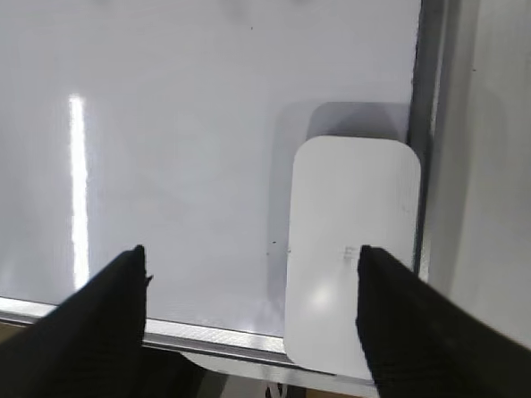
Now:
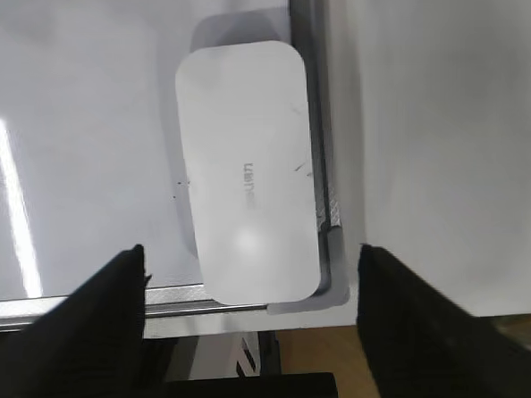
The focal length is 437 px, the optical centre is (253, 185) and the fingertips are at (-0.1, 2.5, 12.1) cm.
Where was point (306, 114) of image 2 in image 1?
[414, 215]
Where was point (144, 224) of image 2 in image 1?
[235, 272]
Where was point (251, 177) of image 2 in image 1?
[349, 259]
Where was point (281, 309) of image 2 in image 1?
[351, 380]
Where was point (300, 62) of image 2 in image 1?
[416, 167]
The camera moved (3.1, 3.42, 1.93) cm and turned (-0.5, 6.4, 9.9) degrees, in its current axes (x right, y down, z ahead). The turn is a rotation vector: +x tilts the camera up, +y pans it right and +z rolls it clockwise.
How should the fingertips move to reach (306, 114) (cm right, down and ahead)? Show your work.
Match in image 1: (414, 215)
Lens distortion: small
Without the rotation = (414, 215) rotated by (0.5, -6.4, -9.9) degrees = (363, 187)
Disparity in y = 187 - 114 = 73 px
Pixels from centre = 187 - 185 = 2 px
Depth = (focal length · move down - pixels from centre · move ahead) / disparity = (437 · 3.42 - 2 · 1.93) / 73 = (1494.54 - 3.86) / 73 = 1490.68 / 73 = 20.4 cm
Right of the camera = (x - centre x) · depth / focal length = (306 - 253) · 20.4 / 437 = 2.5 cm
Down from the camera = (y - centre y) · depth / focal length = (114 - 185) · 20.4 / 437 = -3.3 cm
From the fingertips = (right, down, depth) - fingertips = (2.5, -3.3, 20.4) - (-0.1, 2.5, 12.1) = (2.6, -5.8, 8.3) cm
Between the fingers? no
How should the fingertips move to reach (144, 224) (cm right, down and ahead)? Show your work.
Match in image 1: (235, 272)
Lens distortion: small
Without the rotation = (235, 272) rotated by (0.5, -6.4, -9.9) degrees = (201, 275)
Disparity in x = 201 - 144 = 57 px
Pixels from centre = 201 - 253 = -52 px
Depth = (focal length · move right - pixels from centre · move ahead) / disparity = (437 · 3.1 - (-52) · 1.93) / 57 = (1354.7 - (-100.36)) / 57 = 1455.06 / 57 = 25.5 cm
Right of the camera = (x - centre x) · depth / focal length = (144 - 253) · 25.5 / 437 = -6.4 cm
Down from the camera = (y - centre y) · depth / focal length = (224 - 185) · 25.5 / 437 = 2.3 cm
From the fingertips = (right, down, depth) - fingertips = (-6.4, 2.3, 25.5) - (-0.1, 2.5, 12.1) = (-6.3, -0.2, 13.4) cm
Between the fingers? no
